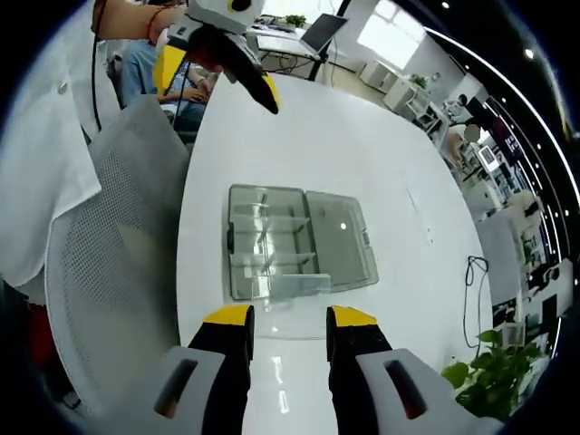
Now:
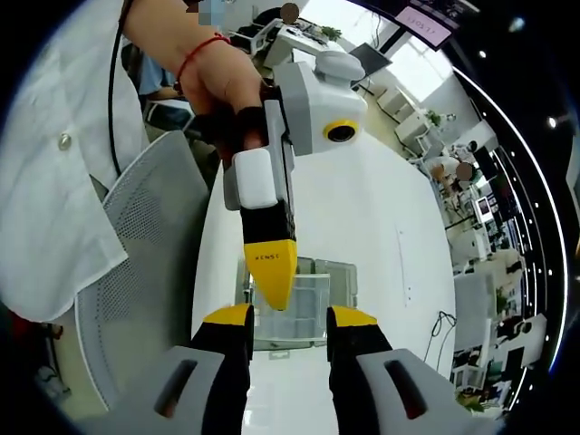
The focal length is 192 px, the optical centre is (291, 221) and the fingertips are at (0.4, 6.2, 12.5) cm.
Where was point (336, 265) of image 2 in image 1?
[334, 199]
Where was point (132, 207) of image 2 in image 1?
[112, 157]
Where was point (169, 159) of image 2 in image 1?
[145, 115]
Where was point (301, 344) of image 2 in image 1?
[306, 294]
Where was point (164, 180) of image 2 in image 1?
[141, 136]
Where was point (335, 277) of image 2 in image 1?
[336, 213]
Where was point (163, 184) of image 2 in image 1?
[140, 140]
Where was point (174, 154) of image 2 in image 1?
[148, 111]
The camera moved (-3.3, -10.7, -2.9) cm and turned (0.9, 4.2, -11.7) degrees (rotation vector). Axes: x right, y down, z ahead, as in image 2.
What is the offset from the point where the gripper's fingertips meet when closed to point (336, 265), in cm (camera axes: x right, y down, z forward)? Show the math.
Match in image 1: (334, 199)
Lens distortion: small
Corrected for the turn = (334, 199) rotated by (-0.9, -4.2, 11.7) degrees = (323, 210)
Shift in y = 210 - 265 = -55 px
Pixels from centre = 210 - 221 = -11 px
Depth = (focal length × move down - pixels from centre × move ahead) / shift = (192 × (-10.7) - (-11) × (-2.9)) / (-55) = (-2054.4 - 31.9) / (-55) = -2086.3 / (-55) = 37.9 cm
Right of the camera ≈ 9.3 cm
Down from the camera ≈ 8.9 cm
Offset = (right, down, depth) - fingertips = (9.3, 8.9, 37.9) - (0.4, 6.2, 12.5) = (8.9, 2.7, 25.4) cm
Between the fingers? no
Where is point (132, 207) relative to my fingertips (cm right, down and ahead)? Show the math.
Match in image 1: (112, 157)
Lens distortion: too large to triangulate
Depth ≈ 16.6 cm
Right of the camera ≈ -18.4 cm
Down from the camera ≈ -1.7 cm
Offset = (right, down, depth) - fingertips = (-18.4, -1.7, 16.6) - (0.4, 6.2, 12.5) = (-18.8, -7.9, 4.1) cm
Between the fingers? no
